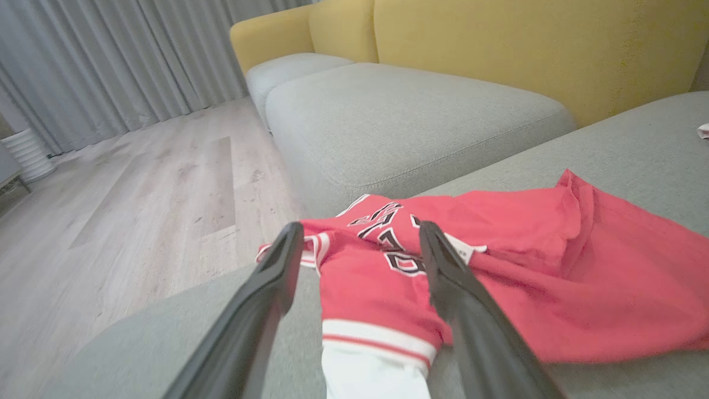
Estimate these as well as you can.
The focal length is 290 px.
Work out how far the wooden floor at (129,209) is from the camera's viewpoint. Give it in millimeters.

~1387 mm

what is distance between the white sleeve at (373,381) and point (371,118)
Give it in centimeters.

~55.7 cm

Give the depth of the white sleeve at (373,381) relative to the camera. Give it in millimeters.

~167 mm

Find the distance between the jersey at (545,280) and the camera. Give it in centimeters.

~17.8 cm

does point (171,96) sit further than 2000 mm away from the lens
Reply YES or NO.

YES

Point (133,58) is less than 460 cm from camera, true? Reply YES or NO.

YES

